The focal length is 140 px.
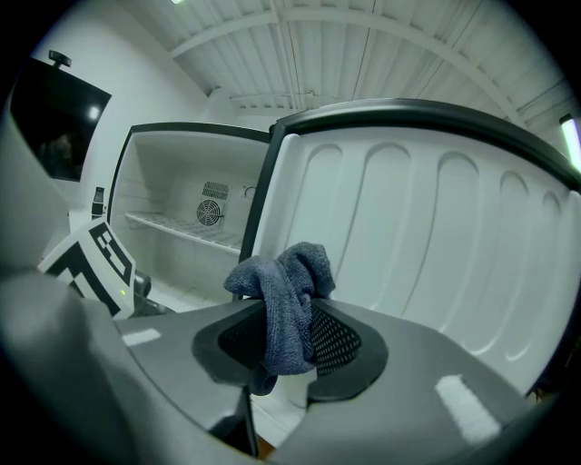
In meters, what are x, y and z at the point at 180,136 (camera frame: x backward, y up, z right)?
(-0.193, 0.184, -0.224)

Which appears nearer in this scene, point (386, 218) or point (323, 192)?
point (386, 218)

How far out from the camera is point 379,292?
0.09m

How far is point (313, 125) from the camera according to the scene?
130mm

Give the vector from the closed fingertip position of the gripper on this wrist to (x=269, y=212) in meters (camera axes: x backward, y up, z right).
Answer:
(-0.031, 0.071, -0.018)

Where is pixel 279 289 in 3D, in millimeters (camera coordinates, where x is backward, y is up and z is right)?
(-90, -41, -10)

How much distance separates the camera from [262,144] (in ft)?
0.69

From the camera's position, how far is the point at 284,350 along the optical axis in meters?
0.08

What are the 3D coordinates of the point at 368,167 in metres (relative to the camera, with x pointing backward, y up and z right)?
(-0.104, 0.054, 0.064)

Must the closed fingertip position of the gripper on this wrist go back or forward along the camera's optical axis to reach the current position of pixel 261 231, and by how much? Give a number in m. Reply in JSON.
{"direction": "forward", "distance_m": 0.033}

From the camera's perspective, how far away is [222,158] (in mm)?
294

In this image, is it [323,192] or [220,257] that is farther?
[220,257]

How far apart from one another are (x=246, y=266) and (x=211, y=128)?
0.847 ft

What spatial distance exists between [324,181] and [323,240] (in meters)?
0.06

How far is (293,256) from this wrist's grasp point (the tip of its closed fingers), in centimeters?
3.2

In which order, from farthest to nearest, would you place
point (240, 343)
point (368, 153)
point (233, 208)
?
point (233, 208) → point (368, 153) → point (240, 343)

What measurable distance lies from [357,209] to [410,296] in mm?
81

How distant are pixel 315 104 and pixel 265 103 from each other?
86.4 centimetres

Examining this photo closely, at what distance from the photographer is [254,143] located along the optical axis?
209mm

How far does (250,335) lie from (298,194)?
12.9cm

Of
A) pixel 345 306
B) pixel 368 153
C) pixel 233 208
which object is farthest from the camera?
pixel 233 208

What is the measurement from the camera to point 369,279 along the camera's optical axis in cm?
9.7

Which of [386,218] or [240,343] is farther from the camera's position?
[386,218]

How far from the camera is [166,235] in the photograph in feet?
1.27

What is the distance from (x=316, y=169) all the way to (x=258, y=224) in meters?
0.09

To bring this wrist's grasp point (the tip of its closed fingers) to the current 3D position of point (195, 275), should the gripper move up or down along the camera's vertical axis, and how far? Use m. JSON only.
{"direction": "down", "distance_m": 0.108}

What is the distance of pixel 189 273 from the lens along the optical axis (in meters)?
0.40
